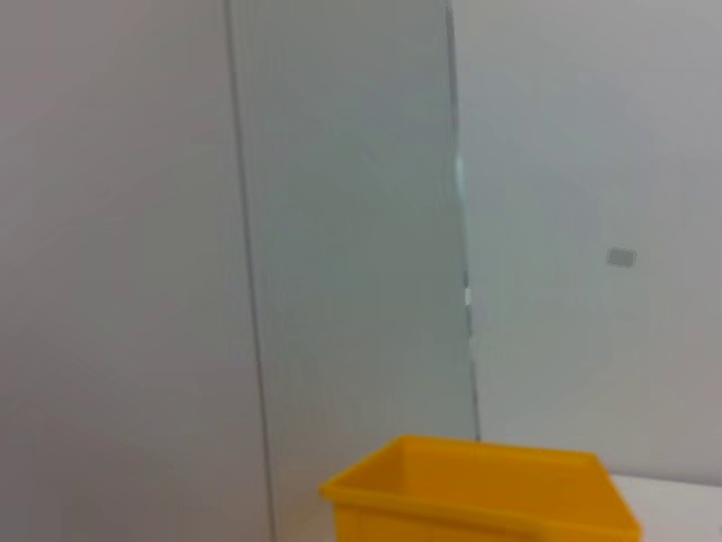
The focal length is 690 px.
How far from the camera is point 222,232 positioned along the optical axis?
57.5 centimetres

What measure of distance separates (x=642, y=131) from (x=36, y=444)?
69.9 cm

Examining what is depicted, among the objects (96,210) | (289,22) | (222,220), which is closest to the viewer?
(96,210)

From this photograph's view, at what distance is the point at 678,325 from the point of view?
0.80m

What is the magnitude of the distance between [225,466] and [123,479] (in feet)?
0.32

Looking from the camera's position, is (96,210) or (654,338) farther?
(654,338)

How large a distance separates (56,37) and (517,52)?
58.2 centimetres

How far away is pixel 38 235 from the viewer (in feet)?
1.47

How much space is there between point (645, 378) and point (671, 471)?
0.11 meters

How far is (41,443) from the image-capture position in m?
0.45

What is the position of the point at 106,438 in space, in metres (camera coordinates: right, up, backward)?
(-0.171, -0.114, -0.482)

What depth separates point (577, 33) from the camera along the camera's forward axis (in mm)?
826

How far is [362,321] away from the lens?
73.2 cm

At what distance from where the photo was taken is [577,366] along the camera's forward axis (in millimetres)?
864

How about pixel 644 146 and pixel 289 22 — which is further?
pixel 644 146

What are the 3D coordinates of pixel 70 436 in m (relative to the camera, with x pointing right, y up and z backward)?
(-0.188, -0.108, -0.461)

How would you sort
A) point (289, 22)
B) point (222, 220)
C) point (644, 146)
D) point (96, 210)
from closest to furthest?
point (96, 210) < point (222, 220) < point (289, 22) < point (644, 146)

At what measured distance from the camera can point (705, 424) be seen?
0.80m

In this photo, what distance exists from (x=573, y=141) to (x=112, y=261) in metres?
0.58

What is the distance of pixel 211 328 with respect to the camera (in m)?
0.56

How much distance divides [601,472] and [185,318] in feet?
1.17

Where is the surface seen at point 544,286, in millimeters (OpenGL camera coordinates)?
(242, -15, -875)
